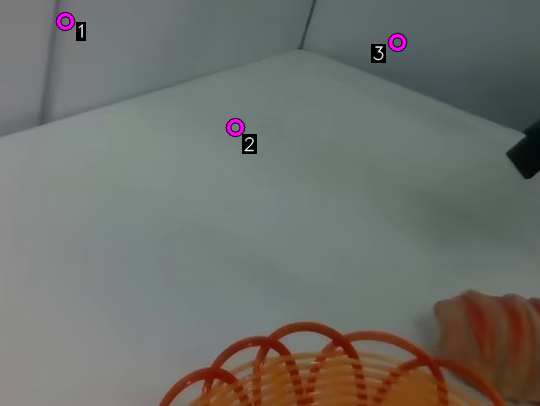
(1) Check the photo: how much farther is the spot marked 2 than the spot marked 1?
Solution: 10.4 cm.
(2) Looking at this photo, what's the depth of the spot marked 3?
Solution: 85.5 cm.
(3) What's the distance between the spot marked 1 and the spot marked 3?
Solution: 42.3 cm.
